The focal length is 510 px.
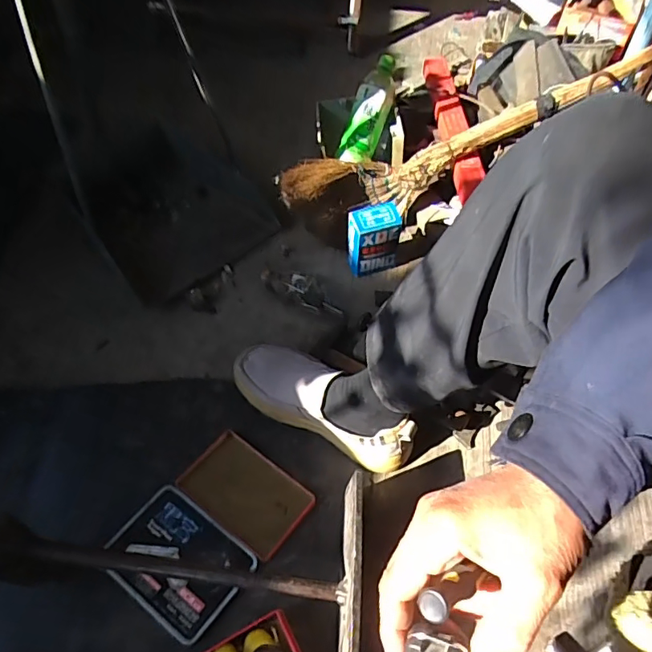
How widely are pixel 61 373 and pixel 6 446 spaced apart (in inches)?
4.68

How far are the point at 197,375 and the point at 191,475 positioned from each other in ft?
0.521

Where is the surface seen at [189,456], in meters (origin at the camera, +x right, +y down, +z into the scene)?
(-0.179, 0.174, 0.684)

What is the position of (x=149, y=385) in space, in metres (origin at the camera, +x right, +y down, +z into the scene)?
(-0.250, 0.087, 0.750)

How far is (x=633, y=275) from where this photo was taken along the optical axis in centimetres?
29.1

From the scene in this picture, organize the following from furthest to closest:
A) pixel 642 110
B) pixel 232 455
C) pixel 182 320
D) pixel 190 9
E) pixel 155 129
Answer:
pixel 190 9 → pixel 155 129 → pixel 182 320 → pixel 232 455 → pixel 642 110

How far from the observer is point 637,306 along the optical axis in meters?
0.279

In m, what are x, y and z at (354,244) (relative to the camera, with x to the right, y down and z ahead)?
(0.046, -0.126, 0.812)

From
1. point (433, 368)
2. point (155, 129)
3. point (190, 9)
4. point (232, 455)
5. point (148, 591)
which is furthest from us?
point (190, 9)

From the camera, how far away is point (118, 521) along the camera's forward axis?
0.629 m

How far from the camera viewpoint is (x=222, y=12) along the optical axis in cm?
107.5

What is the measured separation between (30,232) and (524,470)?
2.784 feet

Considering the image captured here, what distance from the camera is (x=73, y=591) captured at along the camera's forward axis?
0.577 m

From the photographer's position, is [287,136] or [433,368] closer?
[433,368]

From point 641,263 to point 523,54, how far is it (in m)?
0.717

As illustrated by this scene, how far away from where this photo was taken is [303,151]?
45.76 inches

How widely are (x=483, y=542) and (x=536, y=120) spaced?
0.738m

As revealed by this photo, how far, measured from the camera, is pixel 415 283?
1.769ft

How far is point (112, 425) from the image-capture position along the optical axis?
27.92 inches

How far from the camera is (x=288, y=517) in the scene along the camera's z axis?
0.643 meters

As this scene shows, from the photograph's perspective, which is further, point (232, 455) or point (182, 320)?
point (182, 320)

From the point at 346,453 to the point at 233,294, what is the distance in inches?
13.03

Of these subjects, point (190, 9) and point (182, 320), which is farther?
point (190, 9)
